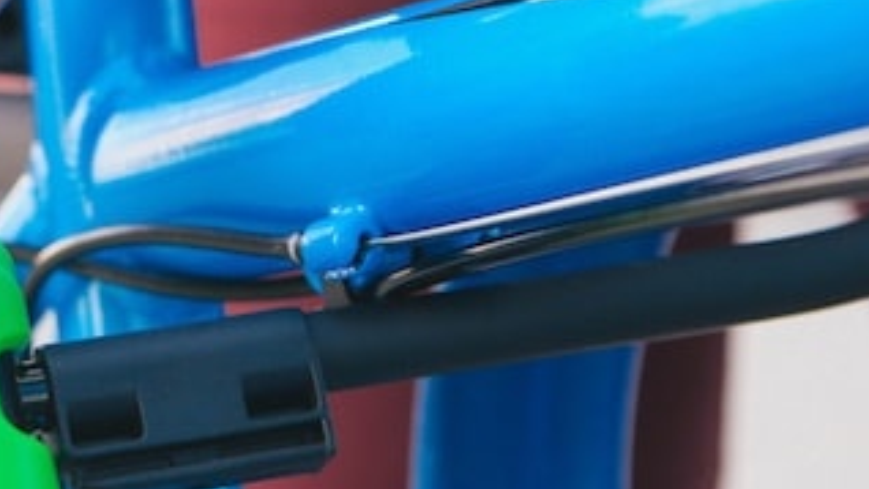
Range to the black bike clamp at (178, 408) in centimetres?
50.4 cm
Say the depth of the spot at (411, 135). Report lengths in centimetres.
53.0 cm
Given 24 cm, is the spot at (252, 353) nearer the camera than that? Yes or no?
no
So how far away from us is the spot at (501, 47) in this picture in centimetres?
51.3 cm
How far is the spot at (419, 107) from where the picture was taken in centimetres?
52.9 cm
Quick check: how far is the black bike clamp at (178, 408) from the spot at (419, 107) in centimetres?
7.3 cm
